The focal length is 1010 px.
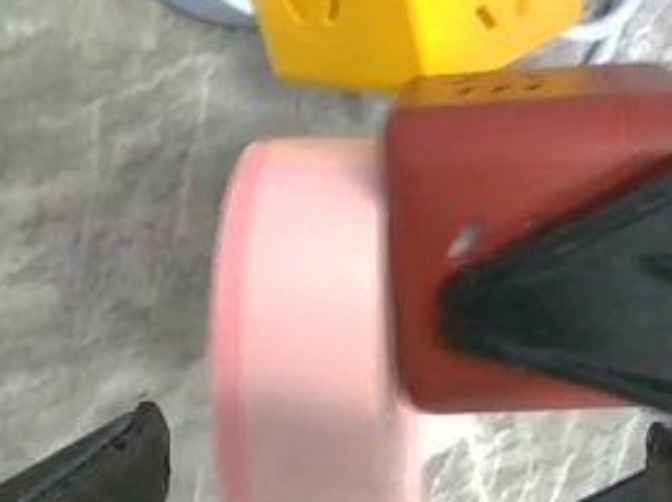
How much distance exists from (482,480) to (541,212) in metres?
0.268

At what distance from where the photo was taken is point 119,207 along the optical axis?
284 millimetres

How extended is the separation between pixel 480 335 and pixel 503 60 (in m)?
0.099

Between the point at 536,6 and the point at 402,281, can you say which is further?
the point at 536,6

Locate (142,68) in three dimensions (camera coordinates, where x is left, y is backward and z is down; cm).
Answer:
(5.1, -28.1, -4.9)

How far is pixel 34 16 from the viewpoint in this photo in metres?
0.261

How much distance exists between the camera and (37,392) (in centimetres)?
27.8

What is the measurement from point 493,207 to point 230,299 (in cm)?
4.5

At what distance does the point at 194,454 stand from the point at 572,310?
0.183m

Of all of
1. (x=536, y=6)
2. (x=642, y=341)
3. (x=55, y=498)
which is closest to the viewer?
(x=55, y=498)

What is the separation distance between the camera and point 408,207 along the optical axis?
0.551 feet

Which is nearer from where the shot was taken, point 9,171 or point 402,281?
point 402,281

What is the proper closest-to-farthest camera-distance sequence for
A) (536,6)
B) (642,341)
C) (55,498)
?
(55,498)
(642,341)
(536,6)

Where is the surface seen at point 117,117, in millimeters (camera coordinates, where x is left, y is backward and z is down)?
(57, -279, -35)

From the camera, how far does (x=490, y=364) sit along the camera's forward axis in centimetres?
17.0

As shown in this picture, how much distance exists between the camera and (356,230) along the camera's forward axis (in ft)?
0.562

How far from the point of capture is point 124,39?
0.907 feet

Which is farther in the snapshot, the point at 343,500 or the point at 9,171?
the point at 9,171

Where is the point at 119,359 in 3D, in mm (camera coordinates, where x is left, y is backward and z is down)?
(61, -292, 31)

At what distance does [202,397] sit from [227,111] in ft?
0.283

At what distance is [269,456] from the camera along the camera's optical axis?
163 mm

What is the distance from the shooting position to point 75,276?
27.9cm
